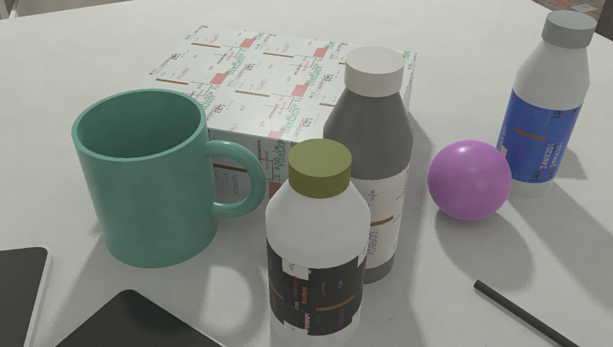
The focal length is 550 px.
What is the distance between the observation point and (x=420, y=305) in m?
0.34

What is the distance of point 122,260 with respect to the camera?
0.36 metres

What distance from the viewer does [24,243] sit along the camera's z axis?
1.228 feet

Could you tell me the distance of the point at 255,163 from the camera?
1.112 feet

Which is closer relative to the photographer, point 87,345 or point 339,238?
point 339,238

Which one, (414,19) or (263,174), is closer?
(263,174)

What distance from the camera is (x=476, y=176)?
1.179 ft

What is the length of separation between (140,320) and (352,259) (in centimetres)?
13.3

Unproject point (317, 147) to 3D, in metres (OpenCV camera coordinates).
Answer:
(0.005, -0.013, 0.265)

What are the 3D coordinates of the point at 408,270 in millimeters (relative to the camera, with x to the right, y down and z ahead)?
(67, 63, 359)

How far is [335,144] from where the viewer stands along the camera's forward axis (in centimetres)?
26.6

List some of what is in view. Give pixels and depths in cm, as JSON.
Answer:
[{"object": "bottle", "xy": [316, 247], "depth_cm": 26.0}]

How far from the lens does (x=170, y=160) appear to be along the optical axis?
313mm

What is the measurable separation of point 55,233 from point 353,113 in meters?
0.23

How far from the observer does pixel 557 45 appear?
350mm

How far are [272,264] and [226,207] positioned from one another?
9.3 centimetres

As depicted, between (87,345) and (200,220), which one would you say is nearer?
(87,345)

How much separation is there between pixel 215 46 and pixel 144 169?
0.20 metres
